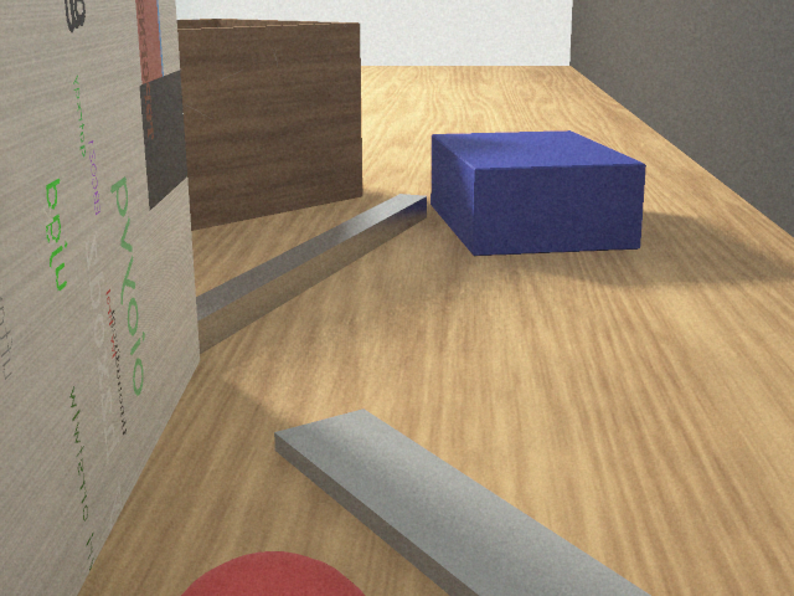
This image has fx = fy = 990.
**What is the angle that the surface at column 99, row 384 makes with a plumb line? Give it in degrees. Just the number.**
0

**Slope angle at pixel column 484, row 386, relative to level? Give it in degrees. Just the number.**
0

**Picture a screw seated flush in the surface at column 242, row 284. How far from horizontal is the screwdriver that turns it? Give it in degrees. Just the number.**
90

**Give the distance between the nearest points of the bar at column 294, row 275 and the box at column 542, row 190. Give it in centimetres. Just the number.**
0.8

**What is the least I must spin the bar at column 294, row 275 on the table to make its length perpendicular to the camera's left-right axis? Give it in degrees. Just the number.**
22

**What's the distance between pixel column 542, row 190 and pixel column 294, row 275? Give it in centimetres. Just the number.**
13.6

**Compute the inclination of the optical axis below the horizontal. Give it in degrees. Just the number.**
17

